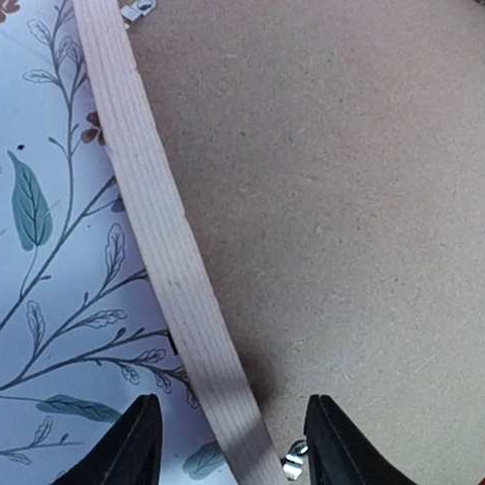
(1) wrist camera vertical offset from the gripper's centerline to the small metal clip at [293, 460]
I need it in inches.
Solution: down 1.4
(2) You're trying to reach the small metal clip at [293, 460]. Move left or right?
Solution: right
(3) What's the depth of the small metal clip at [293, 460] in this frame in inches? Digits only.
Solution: 4.3
